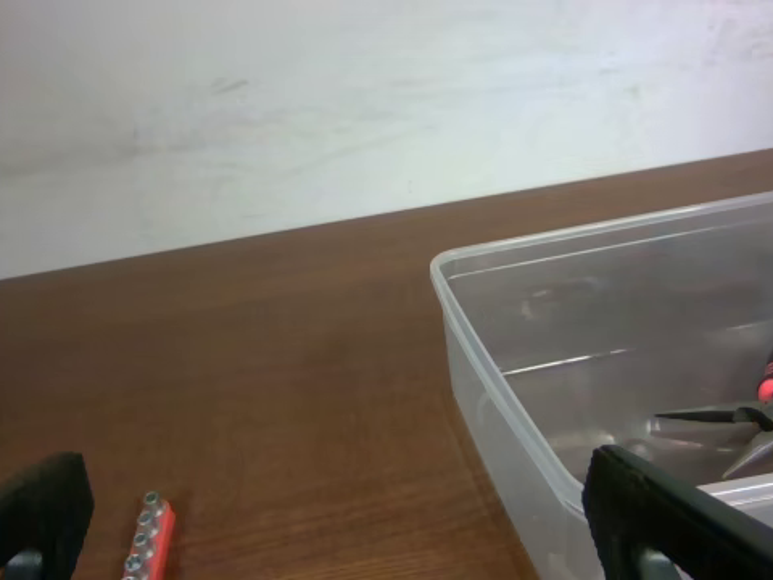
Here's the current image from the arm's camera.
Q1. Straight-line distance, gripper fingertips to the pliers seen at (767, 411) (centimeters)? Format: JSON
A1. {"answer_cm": 30}

